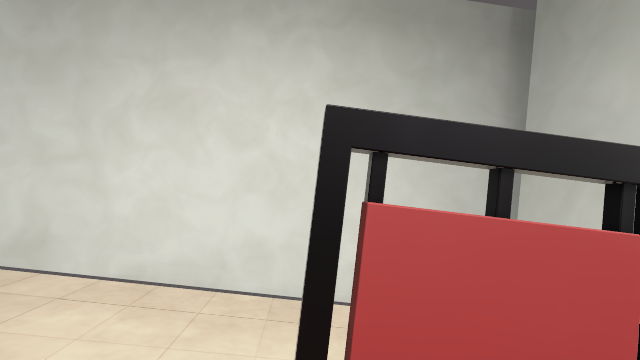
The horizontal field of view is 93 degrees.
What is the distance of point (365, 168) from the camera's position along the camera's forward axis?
8.533 feet

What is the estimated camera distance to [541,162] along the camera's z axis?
305 mm

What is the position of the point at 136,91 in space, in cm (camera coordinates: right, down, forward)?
(-151.7, -73.2, 253.4)

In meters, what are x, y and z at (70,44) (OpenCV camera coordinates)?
(-2.054, -1.116, 2.523)

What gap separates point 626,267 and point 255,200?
239.8 cm

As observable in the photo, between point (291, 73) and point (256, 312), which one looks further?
point (291, 73)

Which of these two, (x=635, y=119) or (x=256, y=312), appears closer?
(x=635, y=119)

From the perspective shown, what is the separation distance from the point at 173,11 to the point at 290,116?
1.318 meters

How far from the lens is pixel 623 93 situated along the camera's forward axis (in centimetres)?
159.4

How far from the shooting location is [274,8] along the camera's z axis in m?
2.617

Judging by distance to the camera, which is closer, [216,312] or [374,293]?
[374,293]

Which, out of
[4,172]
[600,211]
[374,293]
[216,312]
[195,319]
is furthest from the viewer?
[4,172]

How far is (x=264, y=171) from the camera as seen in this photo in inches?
100.73

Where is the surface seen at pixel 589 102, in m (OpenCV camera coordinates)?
(1.571, -0.452, 1.786)

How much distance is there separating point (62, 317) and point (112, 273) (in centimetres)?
75.7

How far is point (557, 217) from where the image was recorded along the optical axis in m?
1.911

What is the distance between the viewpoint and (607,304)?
0.298 meters

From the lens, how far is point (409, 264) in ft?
0.951

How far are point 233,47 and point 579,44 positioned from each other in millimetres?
2456

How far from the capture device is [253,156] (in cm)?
255.9

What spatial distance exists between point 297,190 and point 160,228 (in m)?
1.157

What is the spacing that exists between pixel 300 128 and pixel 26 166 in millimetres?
2227

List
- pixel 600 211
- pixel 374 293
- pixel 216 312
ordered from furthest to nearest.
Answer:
1. pixel 216 312
2. pixel 600 211
3. pixel 374 293
